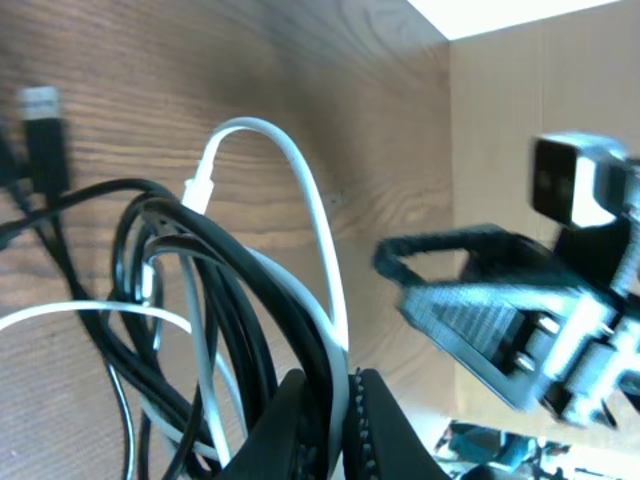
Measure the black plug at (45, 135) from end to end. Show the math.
True size ≈ 5.9 cm
Endpoints: (38, 86), (54, 197)
Size in the image = √((54 - 38)² + (197 - 86)²) = 112 px
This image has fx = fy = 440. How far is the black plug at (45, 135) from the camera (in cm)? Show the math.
Distance = focal length · true size / size in the image = 440 · 5.9 / 112 = 23.2 cm
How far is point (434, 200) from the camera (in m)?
0.807
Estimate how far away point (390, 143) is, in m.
0.633
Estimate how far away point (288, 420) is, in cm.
7.0
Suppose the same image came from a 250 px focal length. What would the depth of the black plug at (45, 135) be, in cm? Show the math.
Distance = focal length · true size / size in the image = 250 · 5.9 / 112 = 13.2 cm
